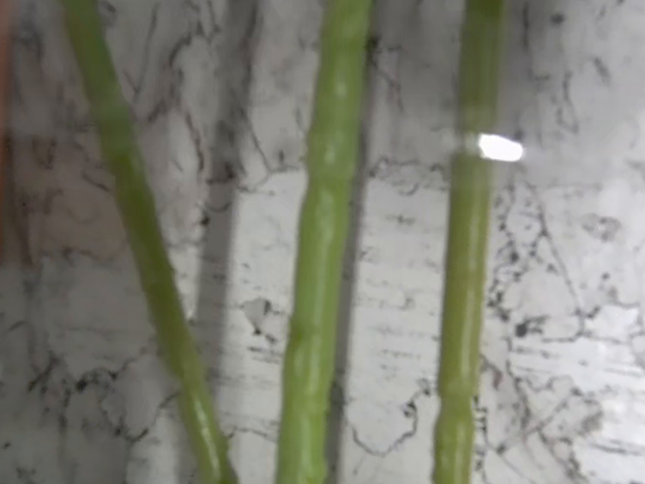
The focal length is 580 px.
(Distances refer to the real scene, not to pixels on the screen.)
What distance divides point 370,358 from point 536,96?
0.143ft

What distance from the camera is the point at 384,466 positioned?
8.8cm

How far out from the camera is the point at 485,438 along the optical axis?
0.086 m

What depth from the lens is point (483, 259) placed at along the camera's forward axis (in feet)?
0.281

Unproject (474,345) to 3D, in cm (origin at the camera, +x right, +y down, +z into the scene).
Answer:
(2.3, 1.5, 8.5)

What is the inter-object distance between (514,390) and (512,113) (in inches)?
1.52

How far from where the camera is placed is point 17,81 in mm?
93

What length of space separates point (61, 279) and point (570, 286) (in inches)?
3.12

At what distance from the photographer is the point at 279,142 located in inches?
3.48

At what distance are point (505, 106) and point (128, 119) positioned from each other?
0.186ft

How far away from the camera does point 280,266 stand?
89 mm

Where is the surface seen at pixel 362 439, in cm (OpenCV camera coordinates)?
(0.7, 2.9, 8.8)

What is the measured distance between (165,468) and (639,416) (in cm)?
7.5

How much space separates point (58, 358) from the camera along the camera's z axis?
94mm

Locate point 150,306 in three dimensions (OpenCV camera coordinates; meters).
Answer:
(-0.027, 0.010, 0.091)

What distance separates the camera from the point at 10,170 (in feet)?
0.306

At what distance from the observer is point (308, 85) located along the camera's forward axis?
0.088 metres
